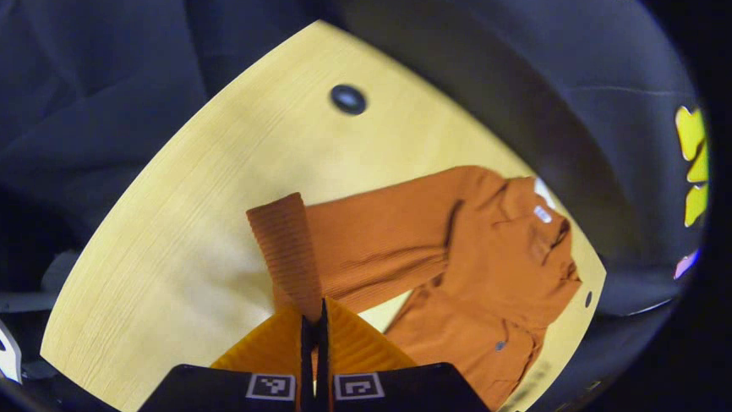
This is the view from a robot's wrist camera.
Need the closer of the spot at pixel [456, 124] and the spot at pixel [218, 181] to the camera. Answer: the spot at pixel [218, 181]
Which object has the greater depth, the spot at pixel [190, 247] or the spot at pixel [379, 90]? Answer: the spot at pixel [379, 90]
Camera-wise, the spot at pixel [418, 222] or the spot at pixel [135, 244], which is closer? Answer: the spot at pixel [135, 244]
